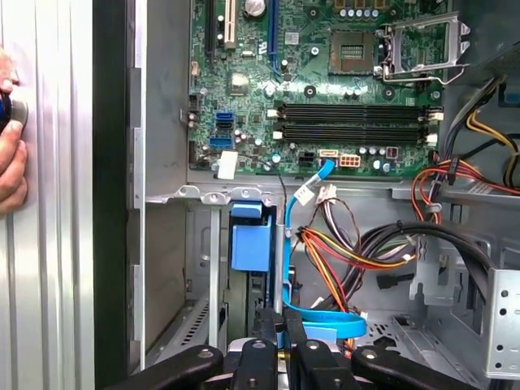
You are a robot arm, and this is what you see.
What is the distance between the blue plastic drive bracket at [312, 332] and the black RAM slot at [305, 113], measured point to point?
213 mm
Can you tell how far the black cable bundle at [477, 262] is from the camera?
225 mm
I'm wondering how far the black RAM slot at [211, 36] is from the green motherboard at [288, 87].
90 mm
